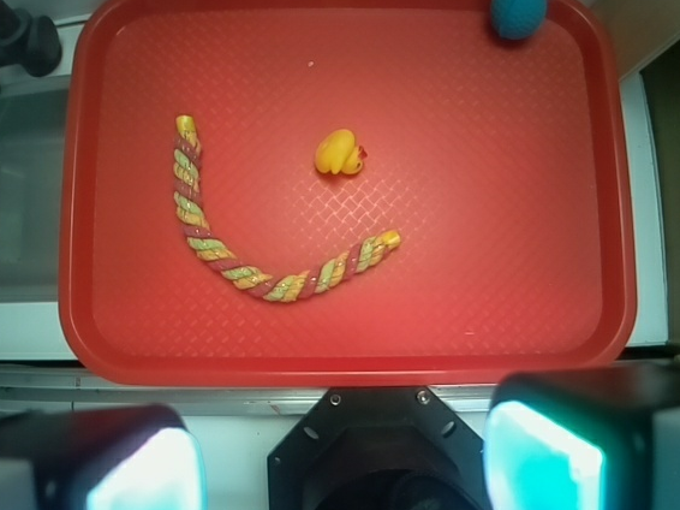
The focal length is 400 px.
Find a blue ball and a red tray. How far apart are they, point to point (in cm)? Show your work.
Blue ball: at (517, 15), depth ≈ 27.0 cm
Red tray: at (90, 320), depth ≈ 28.3 cm
Difference in the image plane ≈ 38.1 cm
Depth difference = 28.3 - 27.0 = 1.3 cm
Distance = sqrt(difference in the image plane^2 + depth difference^2) = sqrt(38.1^2 + 1.3^2) = 38.1 cm
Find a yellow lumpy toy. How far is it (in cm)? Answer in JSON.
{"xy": [339, 154], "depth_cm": 27.4}
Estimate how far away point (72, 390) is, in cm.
29.0
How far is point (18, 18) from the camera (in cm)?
26.7
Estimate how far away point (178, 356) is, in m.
0.284
